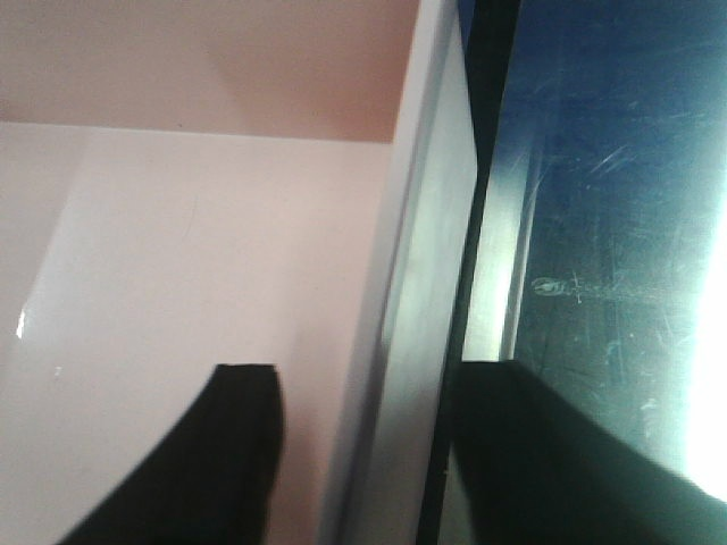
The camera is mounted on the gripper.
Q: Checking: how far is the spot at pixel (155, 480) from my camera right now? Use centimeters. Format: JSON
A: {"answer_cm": 7.4}
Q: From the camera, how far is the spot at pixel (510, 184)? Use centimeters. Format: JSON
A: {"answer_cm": 19.1}
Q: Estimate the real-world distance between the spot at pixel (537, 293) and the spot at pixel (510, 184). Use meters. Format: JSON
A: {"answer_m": 0.039}
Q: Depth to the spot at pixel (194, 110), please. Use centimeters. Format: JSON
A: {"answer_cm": 20.1}
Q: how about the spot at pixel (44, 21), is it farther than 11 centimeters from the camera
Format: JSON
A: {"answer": true}
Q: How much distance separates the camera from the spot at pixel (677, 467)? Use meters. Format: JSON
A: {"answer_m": 0.158}
